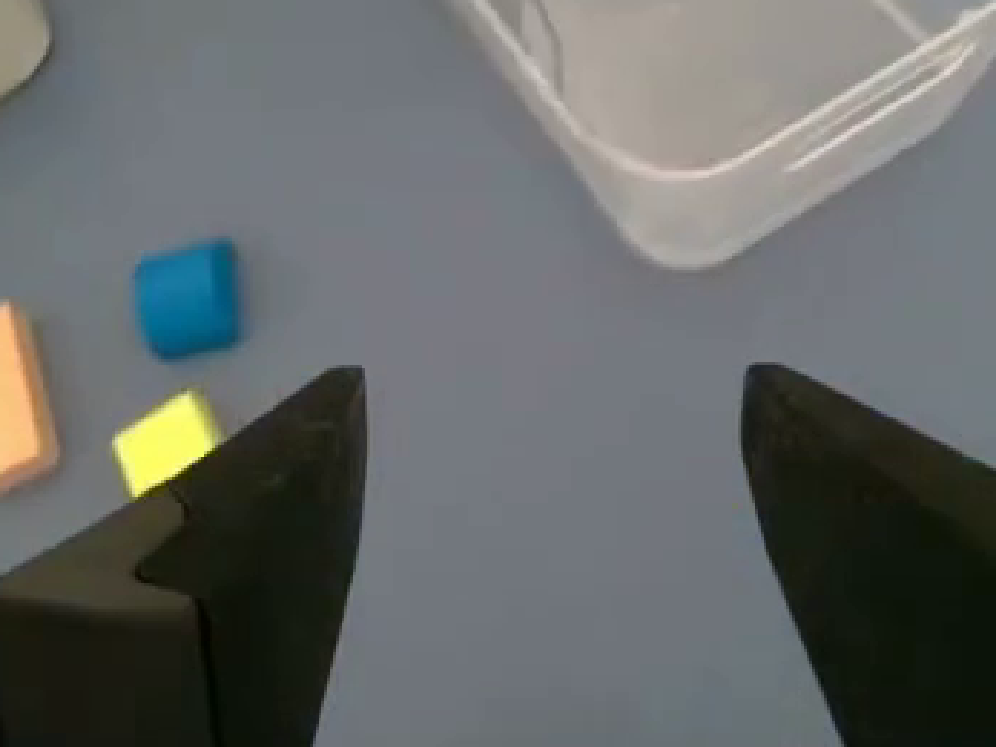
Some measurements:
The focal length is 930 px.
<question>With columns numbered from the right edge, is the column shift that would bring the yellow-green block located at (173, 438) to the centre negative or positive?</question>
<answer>negative</answer>
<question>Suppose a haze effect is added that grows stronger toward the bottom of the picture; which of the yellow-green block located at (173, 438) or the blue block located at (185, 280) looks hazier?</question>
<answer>the yellow-green block</answer>
